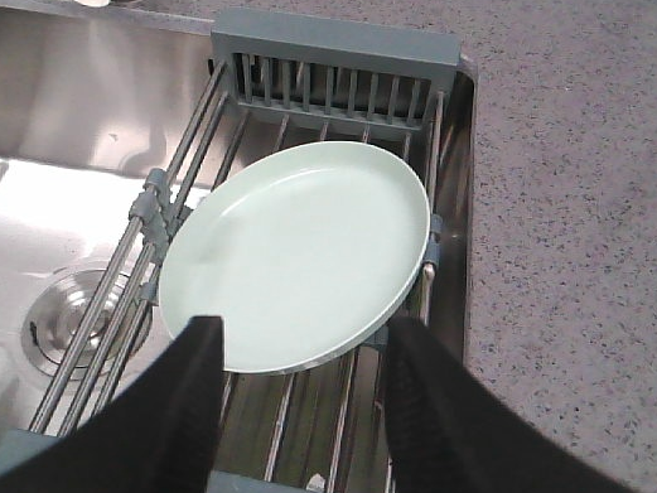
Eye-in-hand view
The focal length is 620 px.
Question: Tell me if point [17, 363] is farther away than point [63, 362]. Reply YES or NO.
Answer: YES

Question: Tell me if point [44, 336] is farther away than point [441, 191]. Reply YES or NO.
Answer: YES

Question: Tell me if point [250, 279] is farther away than point [202, 121]. Reply YES or NO.
Answer: NO

Question: How far does point [407, 80] lie from the point of view of this shot? I need it in cm. Leave out the unit.
Answer: 45

